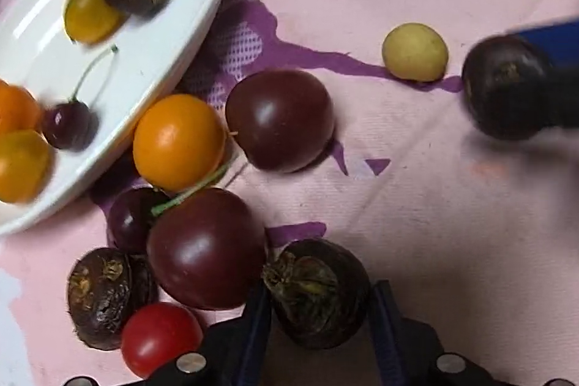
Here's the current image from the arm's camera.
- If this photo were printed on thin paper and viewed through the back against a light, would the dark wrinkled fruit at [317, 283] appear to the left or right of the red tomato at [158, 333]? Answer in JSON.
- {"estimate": "left"}
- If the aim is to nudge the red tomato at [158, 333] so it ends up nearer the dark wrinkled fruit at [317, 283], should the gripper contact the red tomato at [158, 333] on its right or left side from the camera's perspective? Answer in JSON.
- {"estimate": "left"}
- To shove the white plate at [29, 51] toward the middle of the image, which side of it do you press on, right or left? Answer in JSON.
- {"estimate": "left"}
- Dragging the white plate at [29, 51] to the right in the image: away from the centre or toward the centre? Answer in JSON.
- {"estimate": "toward the centre"}
